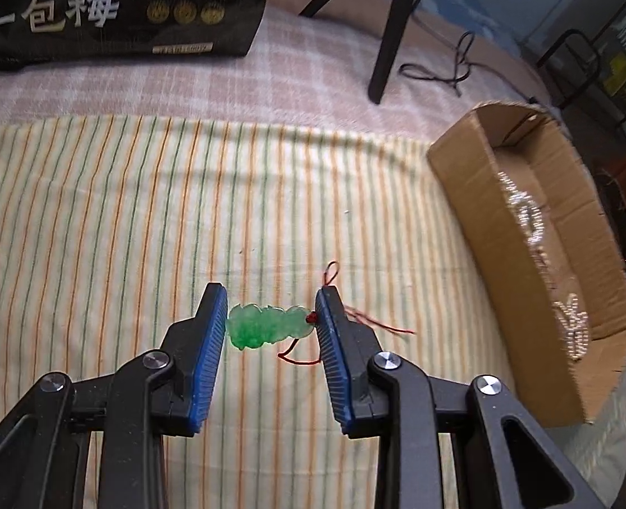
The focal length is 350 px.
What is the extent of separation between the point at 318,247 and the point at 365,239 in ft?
0.111

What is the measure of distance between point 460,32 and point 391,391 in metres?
0.547

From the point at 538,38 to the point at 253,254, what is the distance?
7.763 ft

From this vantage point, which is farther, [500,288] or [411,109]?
[411,109]

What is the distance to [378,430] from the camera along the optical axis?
0.075 meters

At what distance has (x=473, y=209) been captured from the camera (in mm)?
237

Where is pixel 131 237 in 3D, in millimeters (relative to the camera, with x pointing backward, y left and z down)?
(-169, 98, -7)

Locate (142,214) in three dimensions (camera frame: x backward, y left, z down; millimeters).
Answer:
(-175, 94, -21)

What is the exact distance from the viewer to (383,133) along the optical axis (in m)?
0.266

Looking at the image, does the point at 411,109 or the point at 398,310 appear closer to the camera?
the point at 398,310

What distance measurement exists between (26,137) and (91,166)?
0.183 feet

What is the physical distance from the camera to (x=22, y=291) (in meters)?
0.135

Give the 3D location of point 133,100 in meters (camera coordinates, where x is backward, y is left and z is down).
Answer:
(-0.195, 0.121, -0.103)

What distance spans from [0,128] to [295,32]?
269 millimetres

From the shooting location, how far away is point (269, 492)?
154mm

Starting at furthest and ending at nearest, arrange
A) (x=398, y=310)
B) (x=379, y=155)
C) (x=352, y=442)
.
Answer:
(x=379, y=155) → (x=398, y=310) → (x=352, y=442)

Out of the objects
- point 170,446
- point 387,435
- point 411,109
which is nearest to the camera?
point 387,435

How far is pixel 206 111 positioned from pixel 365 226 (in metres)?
0.133

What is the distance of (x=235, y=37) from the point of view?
0.724ft

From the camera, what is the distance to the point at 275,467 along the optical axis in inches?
6.29

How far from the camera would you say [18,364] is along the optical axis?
0.124m

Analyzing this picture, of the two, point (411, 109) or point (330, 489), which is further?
point (411, 109)

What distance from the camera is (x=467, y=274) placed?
0.245 metres
